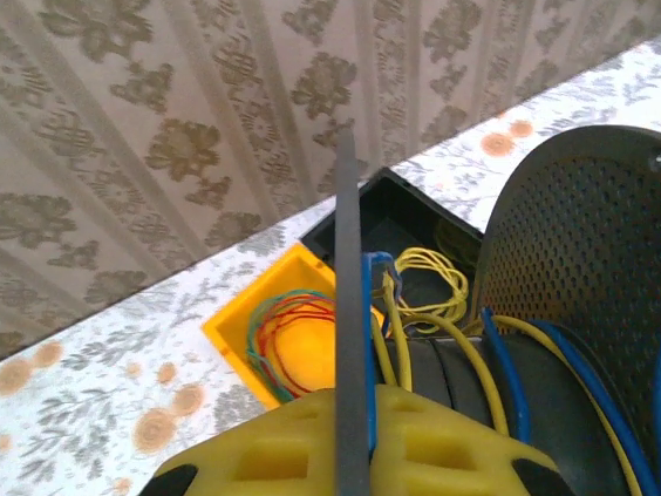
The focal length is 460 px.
the spot at pixel <43, 337> observed depth: 519 mm
the spot at pixel <178, 167> depth from viewpoint: 421 mm
the spot at pixel <567, 280> camera depth: 132 mm
depth order the spot at pixel <655, 5> vs the spot at pixel <177, 96> - farther: the spot at pixel <655, 5>
sensor-to-spot at pixel <53, 258> distance: 438 mm
the spot at pixel <192, 19> depth value: 326 mm
